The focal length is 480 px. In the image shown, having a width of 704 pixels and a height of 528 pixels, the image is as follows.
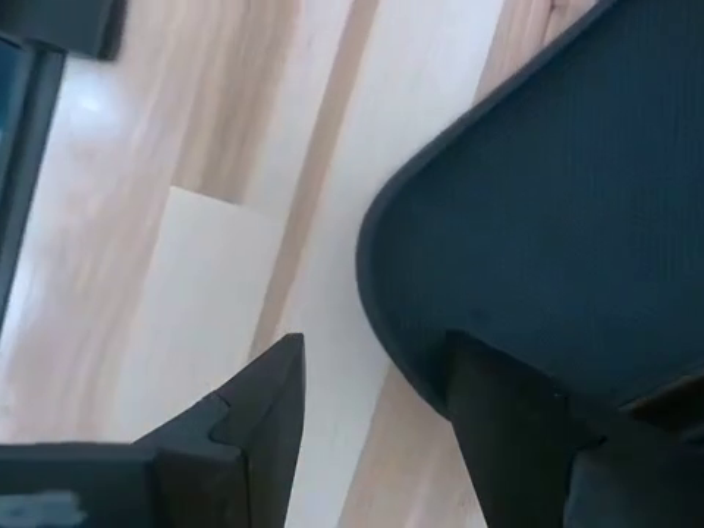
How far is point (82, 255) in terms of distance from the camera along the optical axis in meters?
0.157

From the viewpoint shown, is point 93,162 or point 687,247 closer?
point 687,247

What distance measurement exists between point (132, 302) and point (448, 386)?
107 millimetres

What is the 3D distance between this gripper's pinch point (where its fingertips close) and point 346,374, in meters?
0.036

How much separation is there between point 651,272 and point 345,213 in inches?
3.18

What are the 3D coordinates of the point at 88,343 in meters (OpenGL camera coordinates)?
(-0.090, -0.027, -0.157)

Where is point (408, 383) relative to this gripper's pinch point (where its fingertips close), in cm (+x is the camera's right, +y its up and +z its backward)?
(1.1, -1.6, -2.9)

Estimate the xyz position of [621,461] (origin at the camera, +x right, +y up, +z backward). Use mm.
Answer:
(30, -22, -55)

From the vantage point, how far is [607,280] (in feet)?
0.399

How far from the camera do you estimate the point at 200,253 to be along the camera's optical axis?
0.150 meters

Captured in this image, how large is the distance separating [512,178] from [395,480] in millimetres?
92

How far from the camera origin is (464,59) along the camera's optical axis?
0.136 metres

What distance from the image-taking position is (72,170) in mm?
157

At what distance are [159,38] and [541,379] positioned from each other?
150 millimetres

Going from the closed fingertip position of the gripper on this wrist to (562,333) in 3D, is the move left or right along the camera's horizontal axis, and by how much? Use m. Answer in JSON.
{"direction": "right", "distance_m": 0.048}

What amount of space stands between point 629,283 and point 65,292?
17.2 cm

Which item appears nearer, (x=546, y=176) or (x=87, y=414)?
(x=546, y=176)

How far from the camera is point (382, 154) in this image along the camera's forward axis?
0.140m

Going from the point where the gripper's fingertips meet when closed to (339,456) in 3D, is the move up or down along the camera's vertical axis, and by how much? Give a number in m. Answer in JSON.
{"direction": "down", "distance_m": 0.039}

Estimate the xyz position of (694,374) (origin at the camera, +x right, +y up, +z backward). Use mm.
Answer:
(82, -27, -117)

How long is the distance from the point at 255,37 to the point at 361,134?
0.046 m

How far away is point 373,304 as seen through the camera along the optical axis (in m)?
0.133

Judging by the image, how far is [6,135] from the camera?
0.521ft

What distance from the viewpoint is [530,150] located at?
12.6 centimetres

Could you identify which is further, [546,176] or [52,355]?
[52,355]
